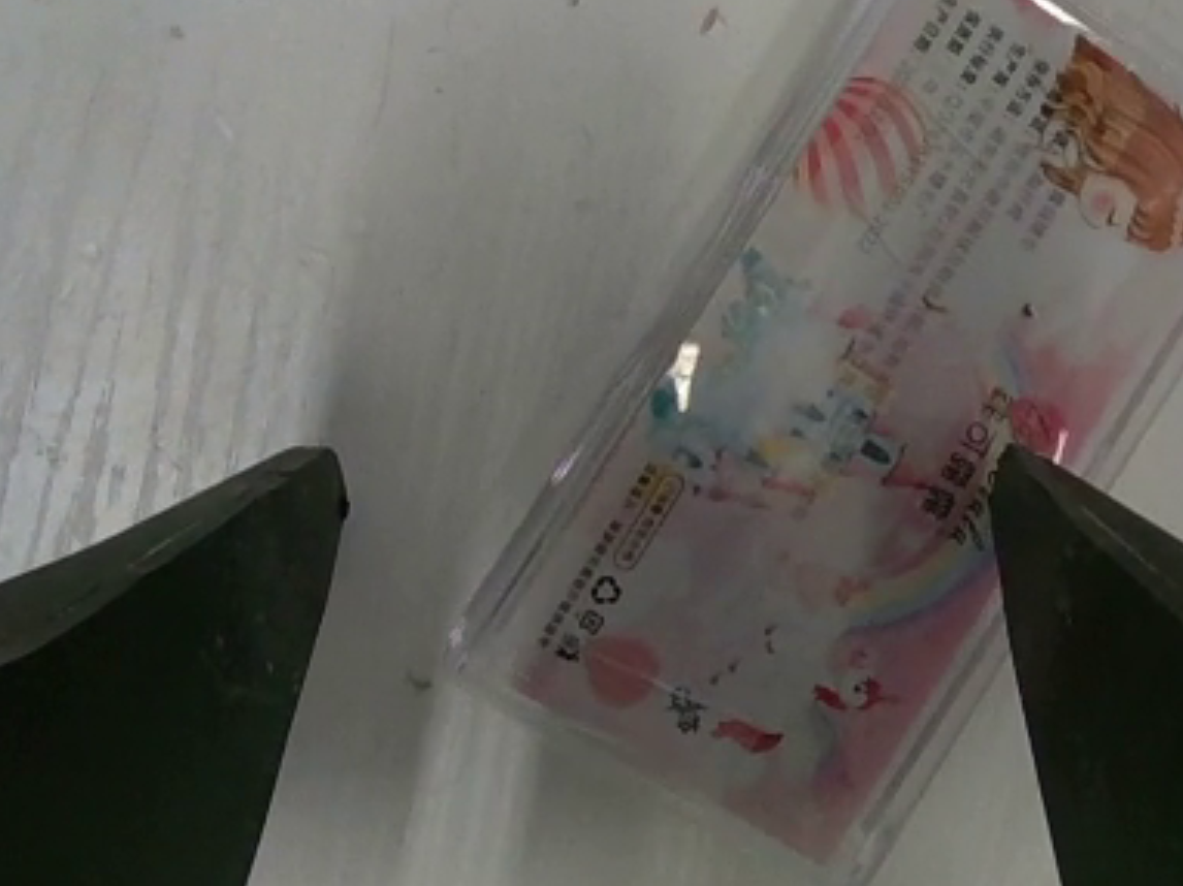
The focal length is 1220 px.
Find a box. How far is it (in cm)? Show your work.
Pixel: (995, 221)
Edges: (648, 774), (1115, 24)
Size in pixels = √((1115 - 648)² + (774 - 24)²) = 884 px
Actual size ≈ 12.0 cm
Depth = focal length · actual size / size in pixels = 1220 · 12.0 / 884 = 16.6 cm
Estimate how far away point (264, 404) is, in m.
0.154
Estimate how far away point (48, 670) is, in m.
0.086
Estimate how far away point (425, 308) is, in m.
0.156
